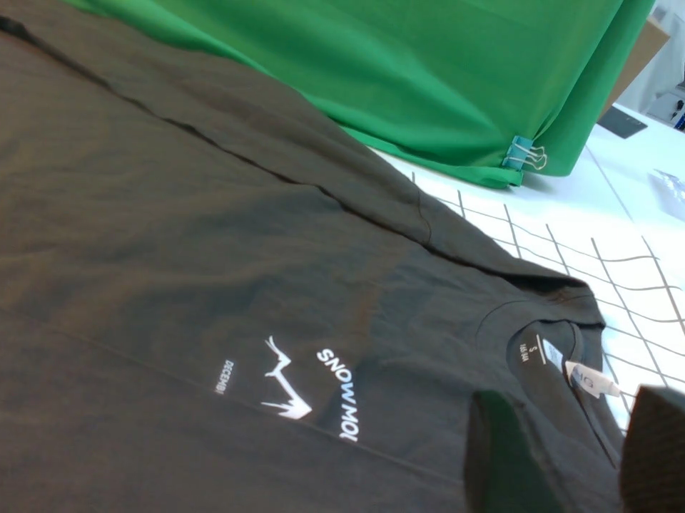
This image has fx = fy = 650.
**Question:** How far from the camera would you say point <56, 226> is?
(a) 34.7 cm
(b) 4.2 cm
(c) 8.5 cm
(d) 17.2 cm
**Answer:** a

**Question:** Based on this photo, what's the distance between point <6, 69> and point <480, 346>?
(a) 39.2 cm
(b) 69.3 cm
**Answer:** a

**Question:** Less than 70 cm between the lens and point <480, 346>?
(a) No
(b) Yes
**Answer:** b

